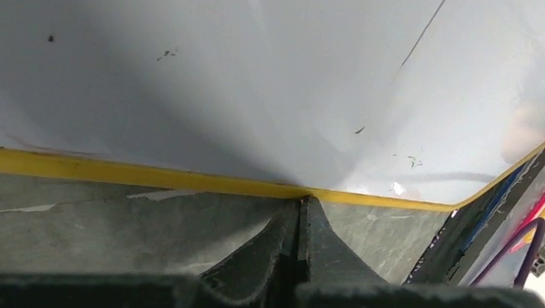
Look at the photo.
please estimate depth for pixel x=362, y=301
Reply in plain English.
3.2 centimeters, roughly.
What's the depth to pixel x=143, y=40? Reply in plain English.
Close to 8.1 centimeters.
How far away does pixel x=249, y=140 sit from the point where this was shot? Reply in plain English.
Approximately 11.5 centimeters.
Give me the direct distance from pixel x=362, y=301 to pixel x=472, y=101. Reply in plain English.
Looks like 16.1 centimeters.
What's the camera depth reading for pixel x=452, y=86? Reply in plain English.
Roughly 15.2 centimeters.
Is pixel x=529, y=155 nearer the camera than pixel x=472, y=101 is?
no
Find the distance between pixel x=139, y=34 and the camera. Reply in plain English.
It's about 8.0 centimeters away.
